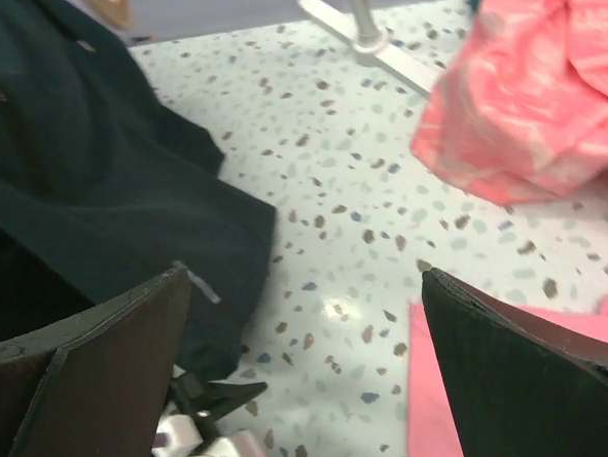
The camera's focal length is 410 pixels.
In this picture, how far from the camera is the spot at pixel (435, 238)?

47.6 centimetres

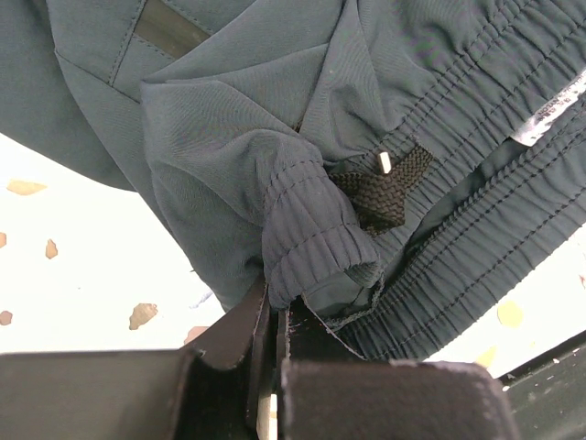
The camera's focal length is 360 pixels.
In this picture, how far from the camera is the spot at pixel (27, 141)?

14.5 centimetres

